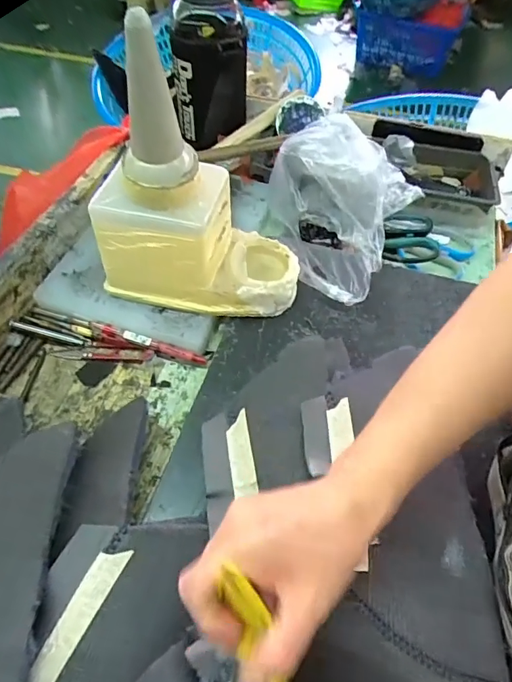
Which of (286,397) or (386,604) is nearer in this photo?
(386,604)

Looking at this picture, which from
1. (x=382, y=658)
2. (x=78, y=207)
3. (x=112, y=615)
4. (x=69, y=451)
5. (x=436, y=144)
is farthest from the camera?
(x=436, y=144)

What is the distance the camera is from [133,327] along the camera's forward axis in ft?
1.702

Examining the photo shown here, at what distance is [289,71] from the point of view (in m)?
1.151

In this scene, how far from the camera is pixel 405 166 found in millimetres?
694

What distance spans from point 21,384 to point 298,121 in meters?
0.518

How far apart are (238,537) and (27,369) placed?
0.370 metres

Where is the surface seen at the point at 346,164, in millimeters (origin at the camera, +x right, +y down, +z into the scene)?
(102, -199, 518)

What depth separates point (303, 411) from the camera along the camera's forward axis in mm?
394

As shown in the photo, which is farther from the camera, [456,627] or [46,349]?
[46,349]

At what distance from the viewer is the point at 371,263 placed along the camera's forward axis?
0.574 m

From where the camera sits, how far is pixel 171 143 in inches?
16.15

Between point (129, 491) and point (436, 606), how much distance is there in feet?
0.786

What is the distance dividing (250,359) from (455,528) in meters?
0.247

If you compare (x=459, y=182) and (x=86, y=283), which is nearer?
(x=86, y=283)

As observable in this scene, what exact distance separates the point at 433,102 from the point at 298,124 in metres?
0.526

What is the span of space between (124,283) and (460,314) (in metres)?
0.350

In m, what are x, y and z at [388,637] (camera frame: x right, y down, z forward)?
(0.082, 0.183, 0.292)

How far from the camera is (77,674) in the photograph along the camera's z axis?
0.976ft

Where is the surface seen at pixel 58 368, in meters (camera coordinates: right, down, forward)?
(-0.215, 0.030, 0.513)

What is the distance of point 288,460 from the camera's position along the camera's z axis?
1.242ft

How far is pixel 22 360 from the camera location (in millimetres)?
517

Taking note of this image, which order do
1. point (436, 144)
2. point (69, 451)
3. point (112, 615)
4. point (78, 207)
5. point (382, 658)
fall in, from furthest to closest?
point (436, 144) > point (78, 207) > point (69, 451) > point (112, 615) > point (382, 658)
